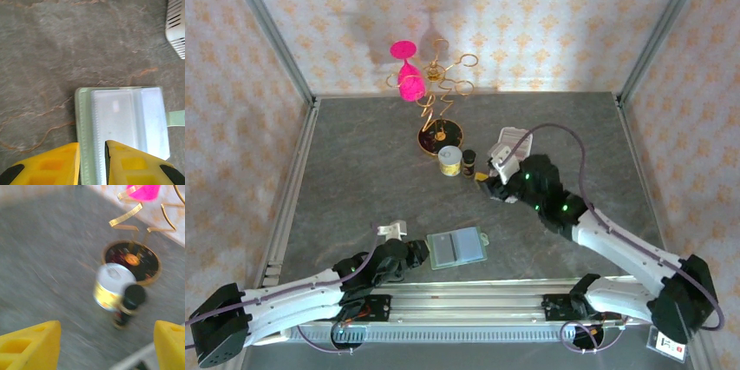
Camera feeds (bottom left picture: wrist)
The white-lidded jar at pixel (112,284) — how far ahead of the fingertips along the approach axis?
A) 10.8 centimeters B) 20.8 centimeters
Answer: B) 20.8 centimeters
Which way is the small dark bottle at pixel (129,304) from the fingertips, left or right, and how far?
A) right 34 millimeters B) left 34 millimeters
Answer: A) right 34 millimeters
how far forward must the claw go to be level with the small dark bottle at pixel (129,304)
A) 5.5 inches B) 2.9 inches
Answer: A) 5.5 inches
